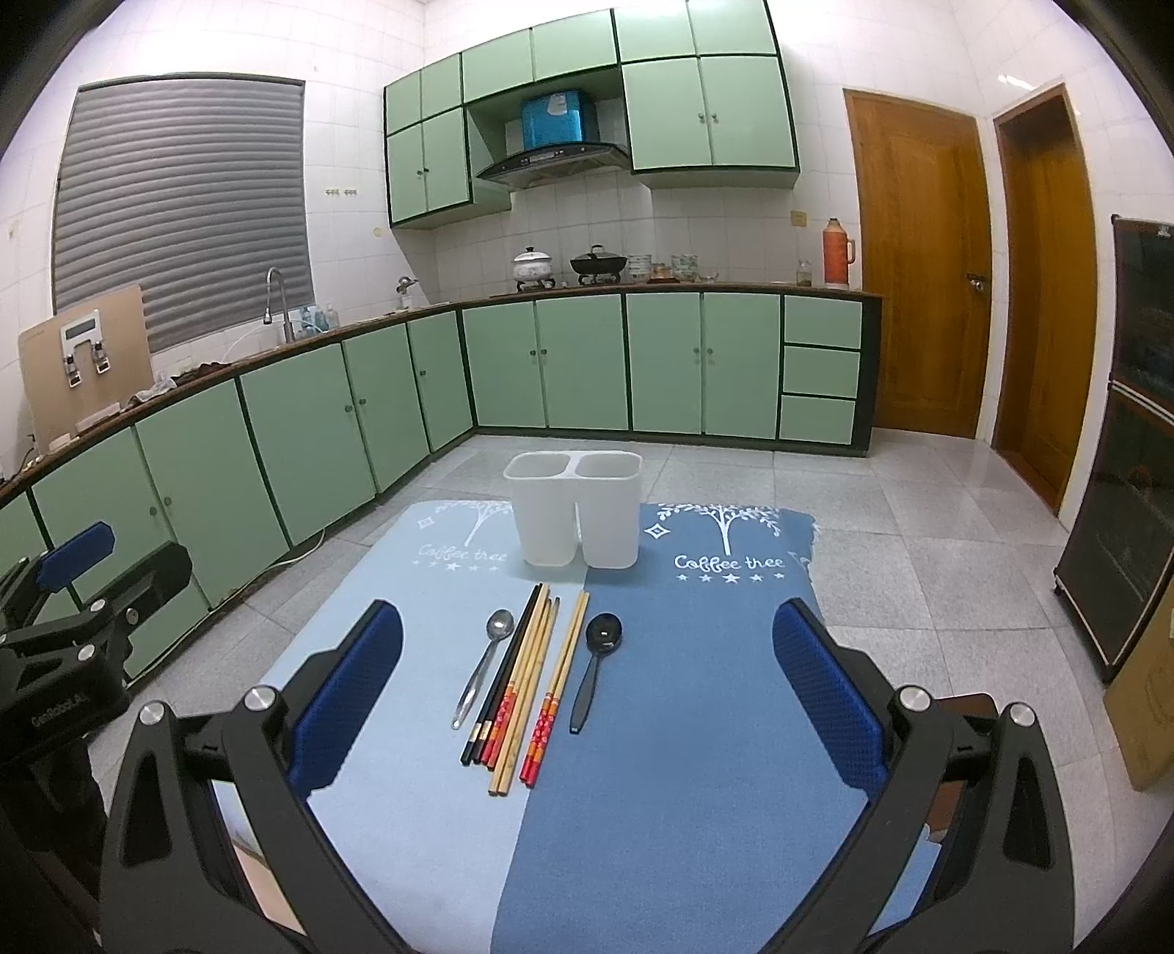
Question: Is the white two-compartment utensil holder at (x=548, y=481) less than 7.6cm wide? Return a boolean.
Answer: False

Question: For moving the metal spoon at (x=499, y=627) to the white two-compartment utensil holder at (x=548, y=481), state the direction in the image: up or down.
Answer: Up

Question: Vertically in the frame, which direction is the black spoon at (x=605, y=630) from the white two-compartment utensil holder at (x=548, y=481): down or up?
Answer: Down

